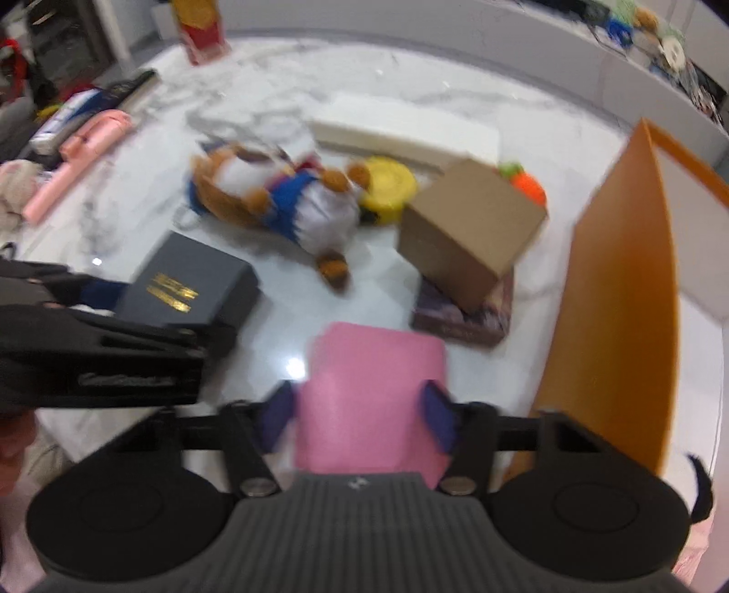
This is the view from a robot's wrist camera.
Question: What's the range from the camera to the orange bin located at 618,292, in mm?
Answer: Around 128 mm.

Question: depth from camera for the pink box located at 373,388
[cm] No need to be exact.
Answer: Around 16 cm.

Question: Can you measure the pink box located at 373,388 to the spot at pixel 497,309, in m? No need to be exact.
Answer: Around 0.09 m.

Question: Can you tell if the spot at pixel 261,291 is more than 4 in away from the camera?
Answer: Yes.

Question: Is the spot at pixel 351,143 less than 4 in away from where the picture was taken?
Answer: No.

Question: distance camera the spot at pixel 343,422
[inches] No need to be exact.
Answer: Around 6 in.

